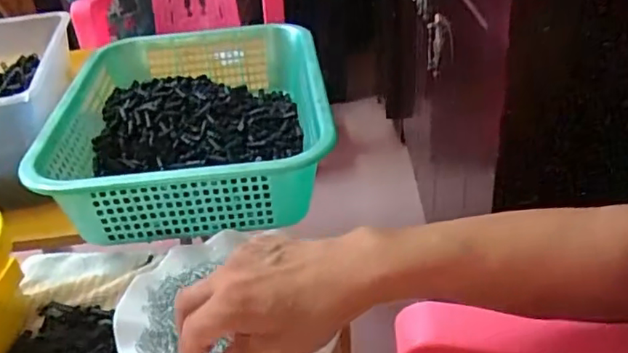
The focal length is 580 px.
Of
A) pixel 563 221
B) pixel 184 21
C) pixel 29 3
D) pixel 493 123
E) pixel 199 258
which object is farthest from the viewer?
pixel 29 3

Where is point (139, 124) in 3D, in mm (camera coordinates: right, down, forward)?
(-212, -63, 707)

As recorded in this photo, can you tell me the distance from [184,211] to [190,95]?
0.234 meters

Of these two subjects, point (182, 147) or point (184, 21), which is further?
point (184, 21)

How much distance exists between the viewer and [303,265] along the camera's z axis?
370mm

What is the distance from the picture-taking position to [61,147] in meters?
0.620

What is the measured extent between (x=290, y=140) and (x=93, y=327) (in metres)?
0.320

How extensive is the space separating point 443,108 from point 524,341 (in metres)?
0.893

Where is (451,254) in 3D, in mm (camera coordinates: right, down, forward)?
(91, 52, 385)

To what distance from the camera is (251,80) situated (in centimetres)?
85.8

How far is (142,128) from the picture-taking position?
70.2 cm

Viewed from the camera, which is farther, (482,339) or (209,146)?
(209,146)

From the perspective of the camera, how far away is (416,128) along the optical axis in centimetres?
164.0

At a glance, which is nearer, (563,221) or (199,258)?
(563,221)

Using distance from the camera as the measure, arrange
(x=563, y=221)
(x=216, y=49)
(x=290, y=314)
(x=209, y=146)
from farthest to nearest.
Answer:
(x=216, y=49)
(x=209, y=146)
(x=563, y=221)
(x=290, y=314)

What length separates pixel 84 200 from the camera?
0.539 metres

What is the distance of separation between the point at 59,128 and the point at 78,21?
927 mm

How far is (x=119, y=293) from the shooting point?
1.700 ft

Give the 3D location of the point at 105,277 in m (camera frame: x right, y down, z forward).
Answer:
(-0.194, 0.094, 0.541)

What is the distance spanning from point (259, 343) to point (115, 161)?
0.372 meters

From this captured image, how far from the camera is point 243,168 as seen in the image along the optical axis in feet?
1.700

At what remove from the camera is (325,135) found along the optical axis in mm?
558

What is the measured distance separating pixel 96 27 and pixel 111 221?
107.3 cm
